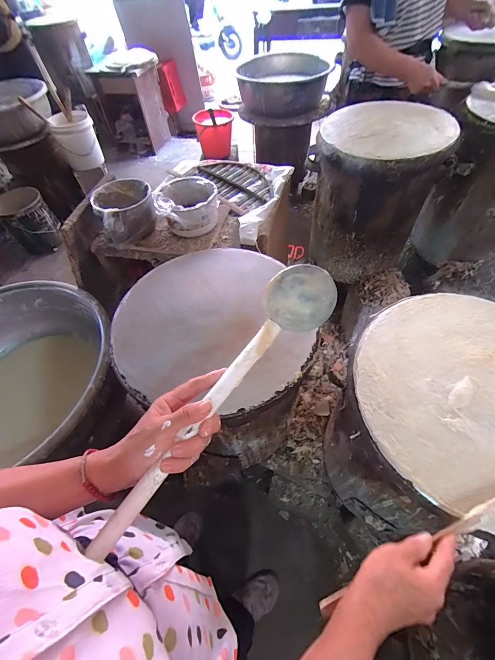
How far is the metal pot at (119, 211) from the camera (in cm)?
77.9
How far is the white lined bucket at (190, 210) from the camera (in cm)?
77.9
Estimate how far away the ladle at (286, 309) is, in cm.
33.8
